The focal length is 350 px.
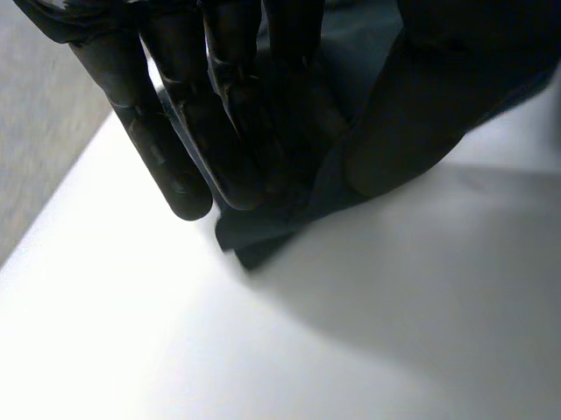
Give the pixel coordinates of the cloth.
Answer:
(263, 241)

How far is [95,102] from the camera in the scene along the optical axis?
48.9 centimetres

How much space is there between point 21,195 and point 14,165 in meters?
0.04

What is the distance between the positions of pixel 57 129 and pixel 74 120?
0.03m

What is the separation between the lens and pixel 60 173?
0.47m

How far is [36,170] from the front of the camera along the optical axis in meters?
0.46

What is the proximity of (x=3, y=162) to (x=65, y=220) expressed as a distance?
136 millimetres

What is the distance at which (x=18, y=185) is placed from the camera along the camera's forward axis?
0.45 m

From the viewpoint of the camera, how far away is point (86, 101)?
482 millimetres

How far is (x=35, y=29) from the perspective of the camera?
0.43m

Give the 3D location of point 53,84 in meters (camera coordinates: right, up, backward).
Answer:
(-0.304, 0.171, -0.453)

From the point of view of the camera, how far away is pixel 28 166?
17.73 inches

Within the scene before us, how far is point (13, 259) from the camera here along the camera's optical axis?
0.42 metres

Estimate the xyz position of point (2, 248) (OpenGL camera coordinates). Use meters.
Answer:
(-0.365, -0.047, -0.446)
